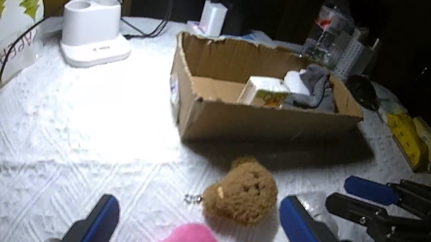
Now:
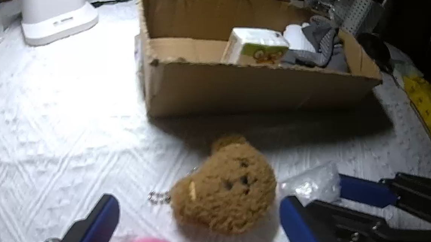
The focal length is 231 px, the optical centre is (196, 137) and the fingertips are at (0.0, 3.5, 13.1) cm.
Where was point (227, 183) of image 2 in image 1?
[245, 187]
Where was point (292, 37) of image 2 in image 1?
[291, 82]
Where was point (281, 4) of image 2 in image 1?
[284, 54]
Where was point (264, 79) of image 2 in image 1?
[271, 117]
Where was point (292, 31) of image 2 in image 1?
[291, 76]
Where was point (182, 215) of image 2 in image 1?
[213, 209]
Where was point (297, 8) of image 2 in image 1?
[297, 58]
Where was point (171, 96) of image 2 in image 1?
[203, 125]
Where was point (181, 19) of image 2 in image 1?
[204, 62]
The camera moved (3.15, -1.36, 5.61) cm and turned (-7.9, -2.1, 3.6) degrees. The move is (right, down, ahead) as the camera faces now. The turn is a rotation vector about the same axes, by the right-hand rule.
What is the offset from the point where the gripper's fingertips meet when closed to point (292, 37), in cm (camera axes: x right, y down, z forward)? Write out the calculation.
In image 1: (291, 82)
Lens distortion: too large to triangulate
Depth by eye ≈ 24.7 cm
Right of the camera ≈ 11.8 cm
Down from the camera ≈ -12.3 cm
From the fingertips = (right, down, depth) − fingertips = (11.8, -12.3, 24.7) − (0.0, 3.5, 13.1) = (11.8, -15.8, 11.6) cm
Between the fingers? no
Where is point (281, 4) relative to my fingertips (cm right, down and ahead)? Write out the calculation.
In image 1: (284, 54)
Lens distortion: too large to triangulate
Depth by eye ≈ 23.6 cm
Right of the camera ≈ 10.4 cm
Down from the camera ≈ -16.4 cm
From the fingertips = (right, down, depth) − fingertips = (10.4, -16.4, 23.6) − (0.0, 3.5, 13.1) = (10.4, -19.9, 10.5) cm
Between the fingers? no
